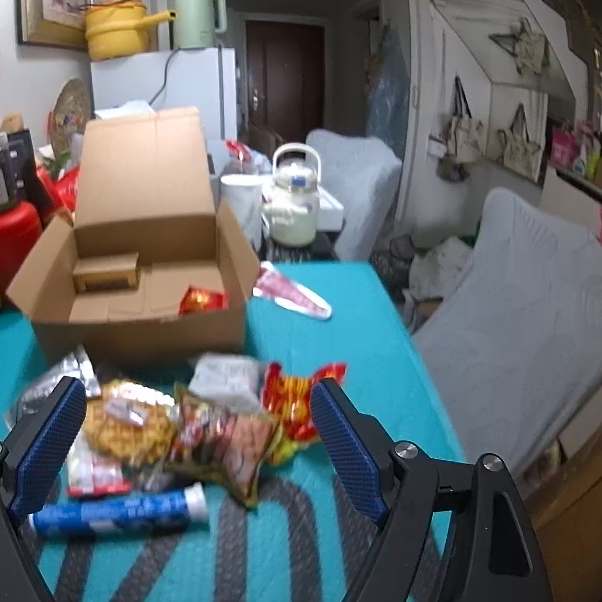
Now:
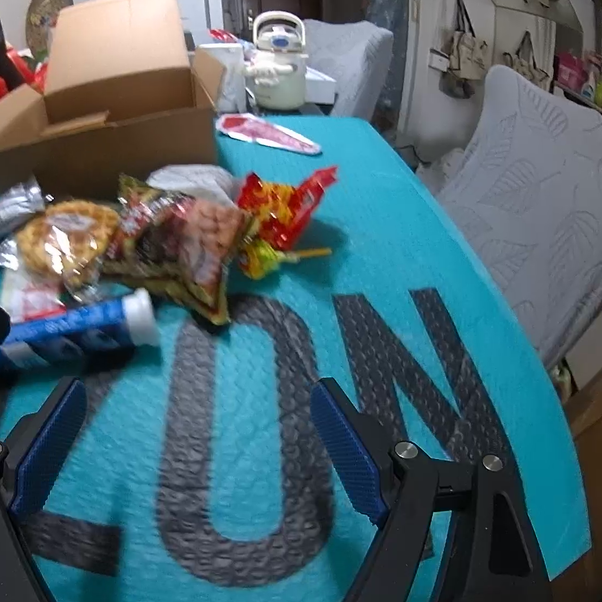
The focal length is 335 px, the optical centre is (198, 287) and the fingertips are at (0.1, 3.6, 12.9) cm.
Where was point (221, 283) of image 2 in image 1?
[254, 479]
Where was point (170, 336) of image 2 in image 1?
[214, 510]
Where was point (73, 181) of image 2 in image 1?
[119, 357]
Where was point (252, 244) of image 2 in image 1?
[277, 447]
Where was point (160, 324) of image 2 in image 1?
[208, 505]
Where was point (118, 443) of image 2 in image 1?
[180, 588]
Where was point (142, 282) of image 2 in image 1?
[195, 475]
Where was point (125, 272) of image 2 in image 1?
[182, 470]
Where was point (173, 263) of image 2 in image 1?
[219, 462]
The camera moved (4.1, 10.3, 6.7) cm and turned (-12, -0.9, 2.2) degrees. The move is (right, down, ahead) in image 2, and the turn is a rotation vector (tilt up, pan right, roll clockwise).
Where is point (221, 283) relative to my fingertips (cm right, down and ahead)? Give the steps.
Same point in image 1: (254, 479)
Lens distortion: too large to triangulate
Depth ~ 19.1 cm
Right of the camera = (x - centre x) * depth / focal length = (221 - 198) * 19.1 / 335 = 1.3 cm
Down from the camera = (y - centre y) * depth / focal length = (283 - 287) * 19.1 / 335 = -0.2 cm
Offset = (right, down, depth) - fingertips = (1.3, -0.2, 19.1) - (0.1, 3.6, 12.9) = (1.2, -3.8, 6.2) cm
Between the fingers? no
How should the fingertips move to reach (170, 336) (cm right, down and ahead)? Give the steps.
Same point in image 1: (214, 510)
Lens distortion: too large to triangulate
Depth ~ 20.1 cm
Right of the camera = (x - centre x) * depth / focal length = (170 - 198) * 20.1 / 335 = -1.7 cm
Down from the camera = (y - centre y) * depth / focal length = (336 - 287) * 20.1 / 335 = 2.9 cm
Offset = (right, down, depth) - fingertips = (-1.7, 2.9, 20.1) - (0.1, 3.6, 12.9) = (-1.8, -0.7, 7.2) cm
Between the fingers? no
